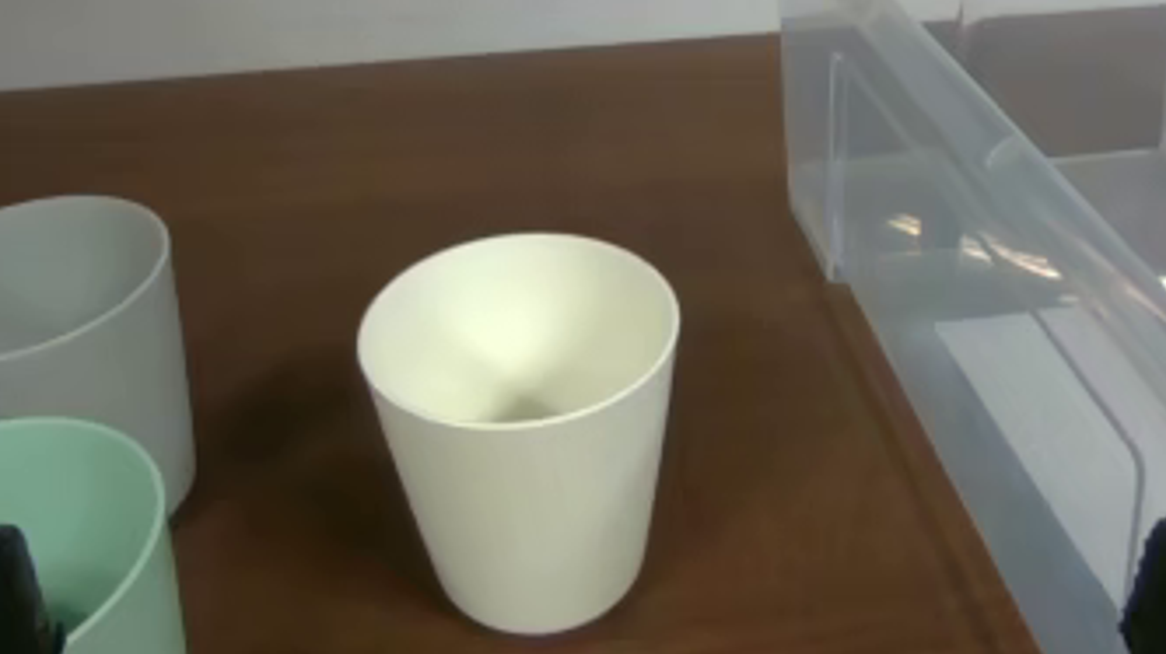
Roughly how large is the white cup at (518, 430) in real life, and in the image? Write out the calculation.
True span ≈ 10.2 cm
Opposite edges: (518, 236), (518, 631)
Span in pixels = 631 - 236 = 395 px
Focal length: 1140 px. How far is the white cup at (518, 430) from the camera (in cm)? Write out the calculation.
Distance = focal length * true span / span in pixels = 1140 * 10.2 / 395 = 29.4 cm
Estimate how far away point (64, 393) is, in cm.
28.1
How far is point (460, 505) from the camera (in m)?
0.265
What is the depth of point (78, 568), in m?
0.264
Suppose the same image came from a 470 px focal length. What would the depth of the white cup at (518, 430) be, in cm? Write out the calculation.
Distance = focal length * true span / span in pixels = 470 * 10.2 / 395 = 12.1 cm
